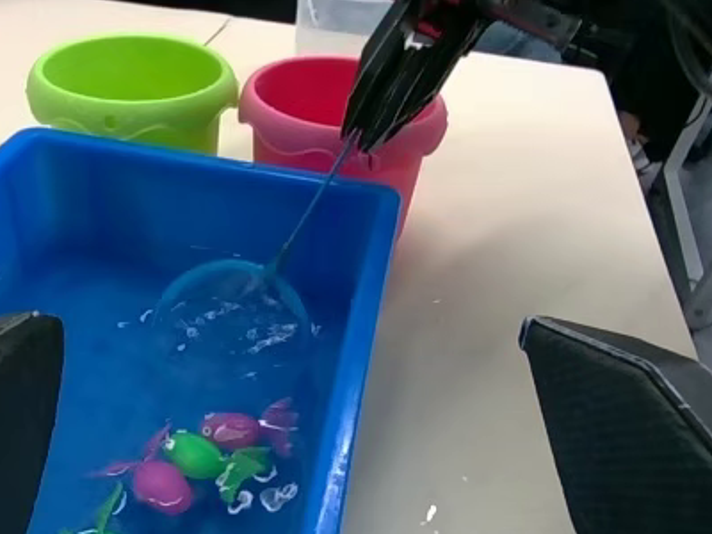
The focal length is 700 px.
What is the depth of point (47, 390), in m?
0.093
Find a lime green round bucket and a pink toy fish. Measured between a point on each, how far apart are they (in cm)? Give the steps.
Lime green round bucket: at (116, 104), depth ~ 36.0 cm
Pink toy fish: at (234, 431), depth ~ 27.7 cm
Difference in the image plane ~ 16.6 cm
Depth difference = 36.0 - 27.7 = 8.3 cm
Distance = sqrt(difference in the image plane**2 + depth difference**2) = sqrt(16.6**2 + 8.3**2) = 18.6 cm
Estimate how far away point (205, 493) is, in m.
0.260
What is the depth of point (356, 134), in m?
0.332
